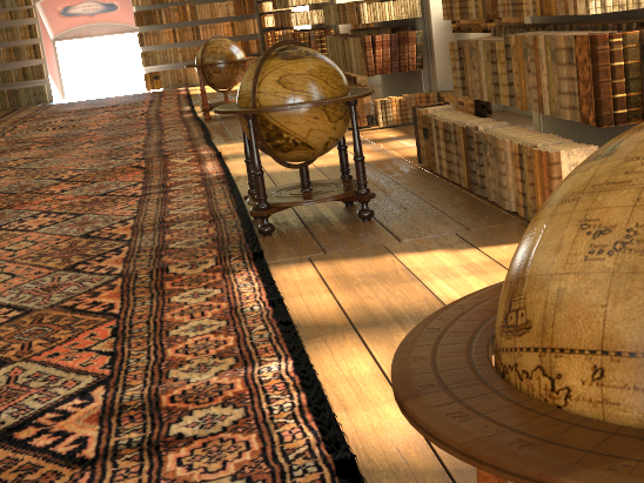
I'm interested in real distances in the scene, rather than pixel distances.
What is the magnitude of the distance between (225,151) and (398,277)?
7912 millimetres

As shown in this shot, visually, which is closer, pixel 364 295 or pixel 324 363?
pixel 324 363

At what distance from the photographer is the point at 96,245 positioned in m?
8.45

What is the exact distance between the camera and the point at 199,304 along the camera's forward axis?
6.20 metres

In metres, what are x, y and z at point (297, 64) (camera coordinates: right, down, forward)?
(-0.18, -1.34, 7.92)

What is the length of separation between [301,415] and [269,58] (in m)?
4.33

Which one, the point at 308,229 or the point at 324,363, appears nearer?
the point at 324,363

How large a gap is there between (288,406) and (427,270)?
7.23ft

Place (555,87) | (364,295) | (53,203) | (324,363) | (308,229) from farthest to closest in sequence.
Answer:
(53,203), (308,229), (555,87), (364,295), (324,363)

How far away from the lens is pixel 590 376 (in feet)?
4.98

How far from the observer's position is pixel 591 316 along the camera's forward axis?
1526mm

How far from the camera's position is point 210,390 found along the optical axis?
15.4ft

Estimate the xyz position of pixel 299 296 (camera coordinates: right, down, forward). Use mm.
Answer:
(-132, 326, 6185)

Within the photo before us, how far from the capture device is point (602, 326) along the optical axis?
59.4 inches

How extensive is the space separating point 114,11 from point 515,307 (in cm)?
3217

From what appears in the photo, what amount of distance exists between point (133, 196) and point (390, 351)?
6.24 m

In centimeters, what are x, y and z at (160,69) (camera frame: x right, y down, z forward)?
(-474, -506, 3127)

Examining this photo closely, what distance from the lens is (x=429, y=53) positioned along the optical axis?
47.9ft

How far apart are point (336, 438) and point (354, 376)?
2.46 feet

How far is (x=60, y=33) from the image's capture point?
33.2 meters

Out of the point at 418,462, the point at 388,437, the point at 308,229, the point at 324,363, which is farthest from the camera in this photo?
the point at 308,229

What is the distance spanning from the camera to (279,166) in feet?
38.8

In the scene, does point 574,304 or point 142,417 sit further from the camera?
point 142,417
